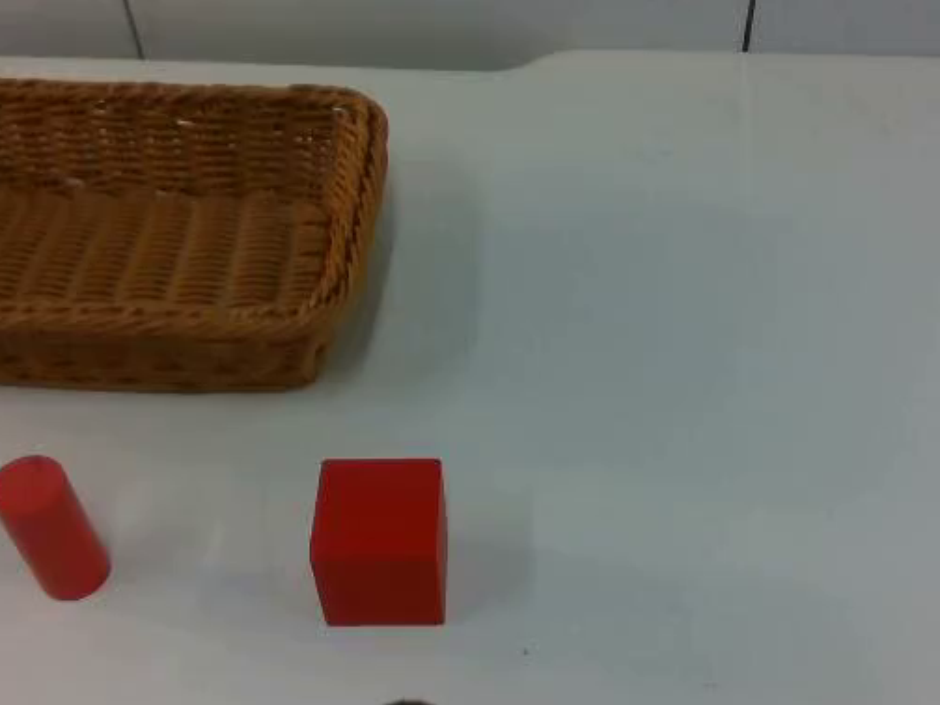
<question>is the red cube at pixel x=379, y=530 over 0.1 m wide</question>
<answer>no</answer>
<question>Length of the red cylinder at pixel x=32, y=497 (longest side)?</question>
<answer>0.065 m</answer>
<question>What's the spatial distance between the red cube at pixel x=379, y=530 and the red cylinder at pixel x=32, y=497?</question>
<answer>0.129 m</answer>
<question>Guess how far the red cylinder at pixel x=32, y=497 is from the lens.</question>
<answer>0.425 m</answer>
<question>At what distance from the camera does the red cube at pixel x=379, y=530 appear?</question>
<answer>0.422 m</answer>
